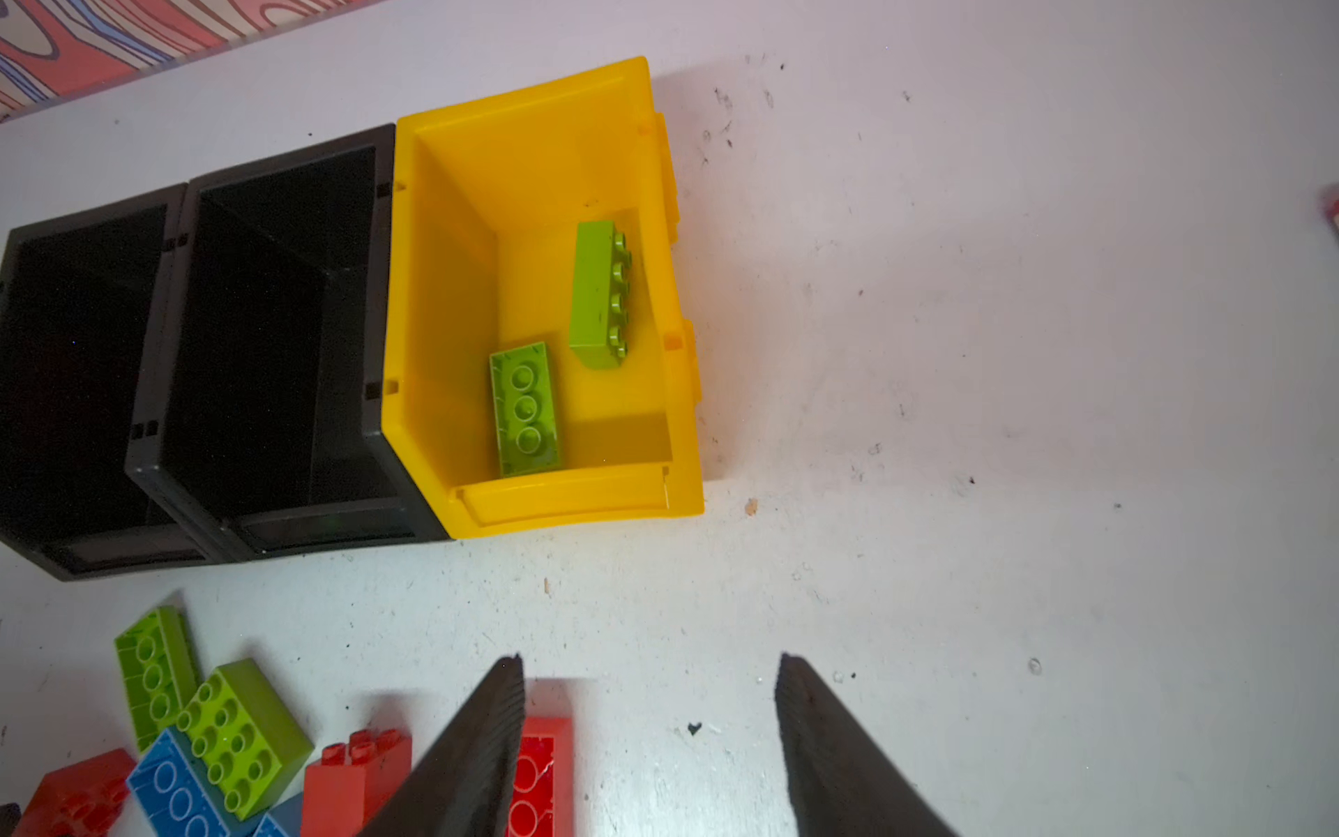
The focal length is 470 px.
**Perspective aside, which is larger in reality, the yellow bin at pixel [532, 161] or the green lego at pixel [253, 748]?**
the yellow bin

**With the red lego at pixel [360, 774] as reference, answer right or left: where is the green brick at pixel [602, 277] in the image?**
right

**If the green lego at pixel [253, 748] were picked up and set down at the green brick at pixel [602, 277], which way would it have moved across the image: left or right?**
right

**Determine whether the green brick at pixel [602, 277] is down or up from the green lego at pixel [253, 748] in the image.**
up

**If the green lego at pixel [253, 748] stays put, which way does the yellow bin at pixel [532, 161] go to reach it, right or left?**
left

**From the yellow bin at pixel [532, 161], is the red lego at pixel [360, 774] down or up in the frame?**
down

